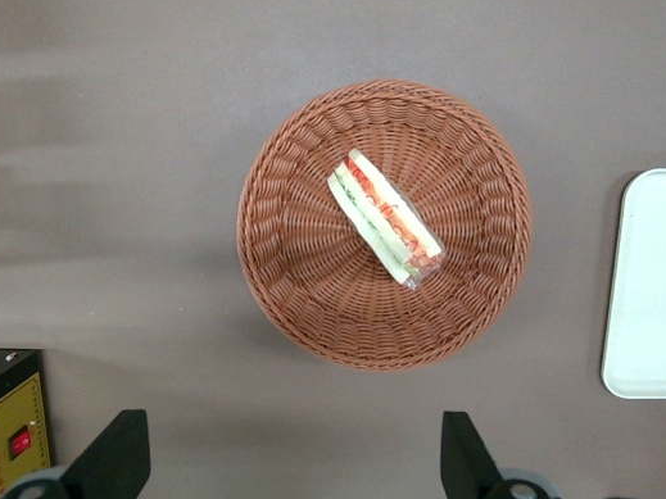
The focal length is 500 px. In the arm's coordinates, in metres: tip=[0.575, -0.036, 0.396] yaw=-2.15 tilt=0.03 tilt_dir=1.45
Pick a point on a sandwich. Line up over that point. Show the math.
Sandwich: pixel (386, 217)
Spot straight below the gripper: (331, 244)
Gap right in the picture ≈ 0.054 m
Gap up in the picture ≈ 0.036 m
Picture right, in the arm's axes = (cos(yaw), sin(yaw)) = (cos(-2.15), sin(-2.15)) = (-0.547, -0.837)
Picture up, in the arm's axes = (-sin(yaw), cos(yaw)) = (0.837, -0.547)
Move = gap right × picture right + gap up × picture up = 0.054 × (-0.547, -0.837) + 0.036 × (0.837, -0.547) = (0.001, -0.065) m
New position = tip + move = (0.575, -0.036) + (0.001, -0.065) = (0.576, -0.101) m
Length of the move = √(0.001² + (-0.065)²) = 0.065 m
Lined up before the move (within 0.02 m)? 0.065 ≥ 0.02, so no
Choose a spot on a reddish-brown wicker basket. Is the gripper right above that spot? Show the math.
Reddish-brown wicker basket: pixel (295, 305)
Spot straight below the gripper: (331, 244)
Gap right in the picture ≈ -0.038 m
Gap up in the picture ≈ -0.064 m
Picture right, in the arm's axes = (cos(yaw), sin(yaw)) = (cos(-2.15), sin(-2.15)) = (-0.547, -0.837)
Picture up, in the arm's axes = (-sin(yaw), cos(yaw)) = (0.837, -0.547)
Move = gap right × picture right + gap up × picture up = -0.038 × (-0.547, -0.837) + (-0.064) × (0.837, -0.547) = (-0.033, 0.067) m
New position = tip + move = (0.575, -0.036) + (-0.033, 0.067) = (0.542, 0.031) m
Length of the move = √((-0.033)² + 0.067²) = 0.075 m
Lined up (within 0.02 m)? 0.075 ≥ 0.02, so no
